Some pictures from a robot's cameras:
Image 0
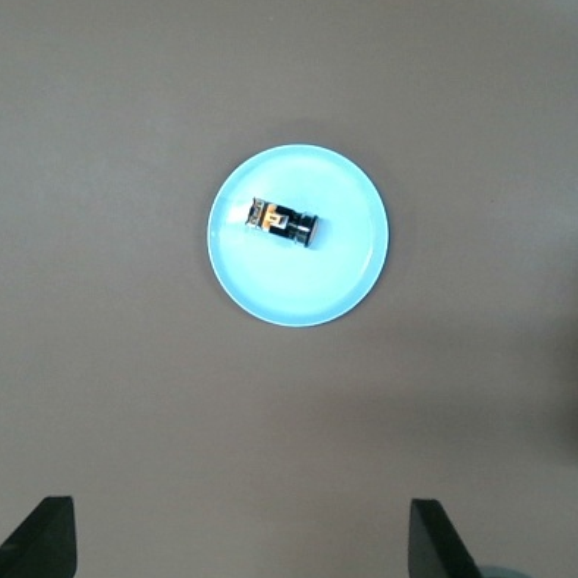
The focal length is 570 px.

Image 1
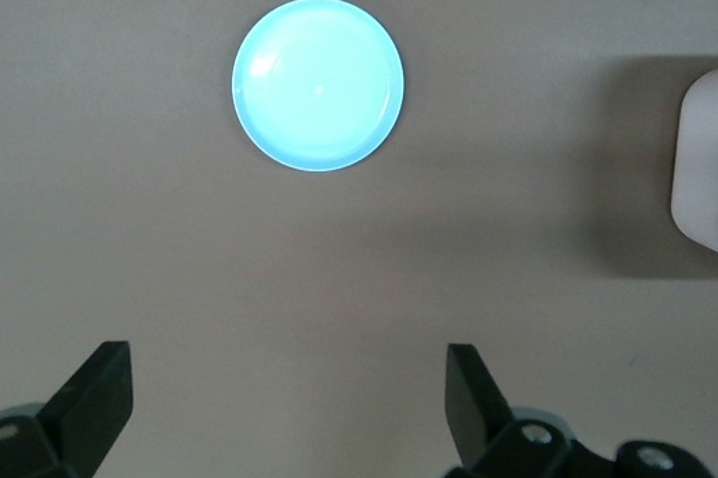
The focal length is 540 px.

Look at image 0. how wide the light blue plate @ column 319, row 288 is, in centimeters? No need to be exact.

roughly 19 cm

